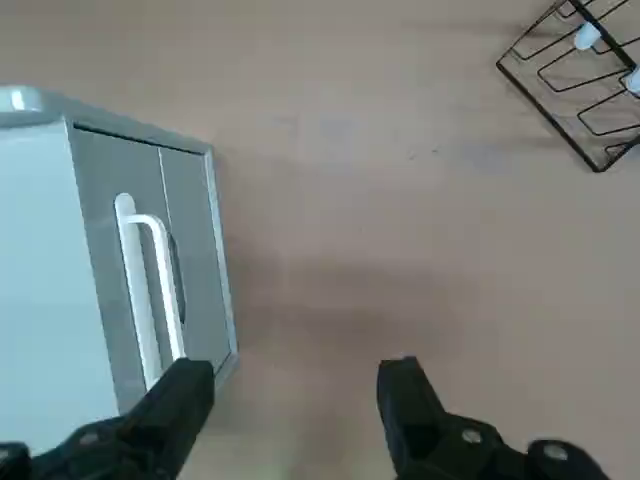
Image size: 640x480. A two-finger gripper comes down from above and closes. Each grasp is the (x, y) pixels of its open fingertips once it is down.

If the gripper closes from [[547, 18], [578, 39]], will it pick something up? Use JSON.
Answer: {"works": false, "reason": "finger_hits_object"}

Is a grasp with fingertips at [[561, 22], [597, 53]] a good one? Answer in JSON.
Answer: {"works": true}

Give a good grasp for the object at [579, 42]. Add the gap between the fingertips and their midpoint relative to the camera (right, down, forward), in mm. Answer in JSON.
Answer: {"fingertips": [[564, 29], [590, 51]], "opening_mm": 47, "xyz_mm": [344, -276, 519]}

